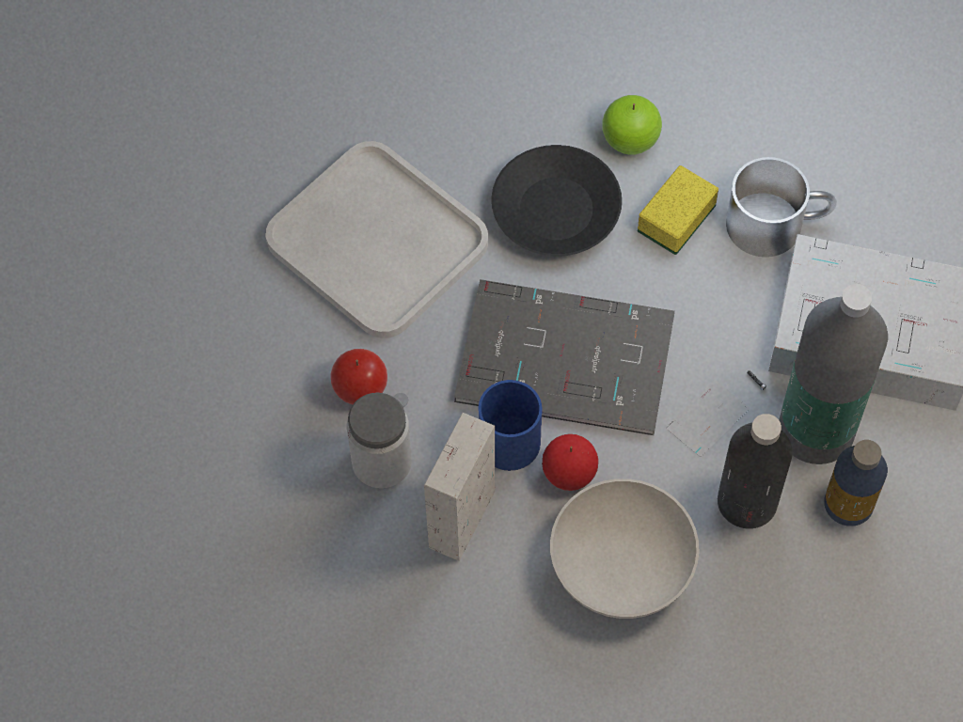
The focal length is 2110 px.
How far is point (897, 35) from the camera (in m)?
2.67
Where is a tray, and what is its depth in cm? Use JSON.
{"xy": [377, 239], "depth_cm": 253.1}
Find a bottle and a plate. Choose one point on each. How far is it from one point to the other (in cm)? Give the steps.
Bottle: pixel (856, 483), depth ≈ 227.0 cm
Plate: pixel (557, 200), depth ≈ 255.3 cm
Offset in the image plane ≈ 45.1 cm
Depth offset = 255.3 - 227.0 = 28.3 cm
Total distance = sqrt(offset in the image plane^2 + depth offset^2) = sqrt(45.1^2 + 28.3^2) = 53.2 cm
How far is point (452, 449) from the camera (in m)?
2.21
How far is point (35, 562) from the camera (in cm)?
234.6
